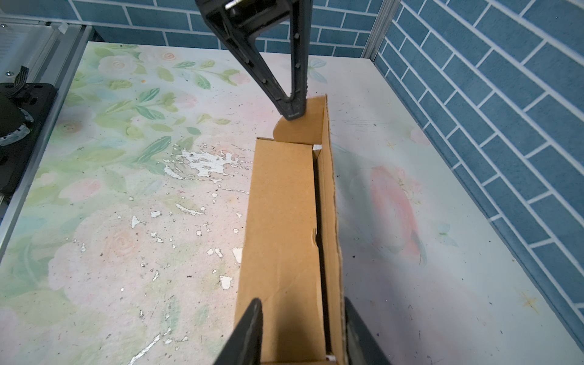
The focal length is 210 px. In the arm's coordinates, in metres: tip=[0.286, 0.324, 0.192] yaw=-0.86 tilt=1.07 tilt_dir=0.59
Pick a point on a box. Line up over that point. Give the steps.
Box: at (290, 274)
Where the gripper would land: (285, 313)
Offset right in the picture ≈ 0.003 m
Offset up in the picture ≈ 0.020 m
Picture right, in the arm's axes = (cos(yaw), sin(yaw)) = (cos(-0.86), sin(-0.86)) = (0.652, -0.758)
Picture up, in the arm's axes = (-sin(yaw), cos(yaw)) = (0.758, 0.652)
Move = offset right × picture right + offset up × picture up = 0.003 × (0.652, -0.758) + 0.020 × (0.758, 0.652) = (0.017, 0.011) m
Goal = tip + move = (0.286, 0.324) + (0.017, 0.011) = (0.303, 0.335) m
Length of the move = √(0.017² + 0.011²) = 0.02025 m
Lined up already (within 0.02 m)? 0.02025 ≥ 0.02, so no
